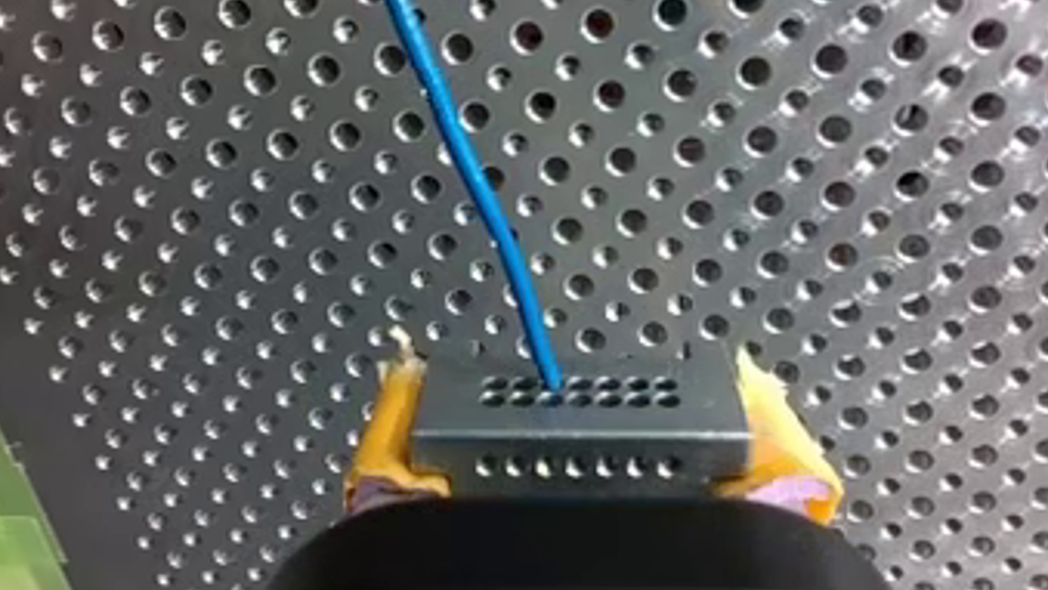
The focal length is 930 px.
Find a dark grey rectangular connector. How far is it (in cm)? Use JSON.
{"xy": [638, 434], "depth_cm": 11.2}
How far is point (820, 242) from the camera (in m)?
0.278
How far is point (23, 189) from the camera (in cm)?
29.8
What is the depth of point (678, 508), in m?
0.084
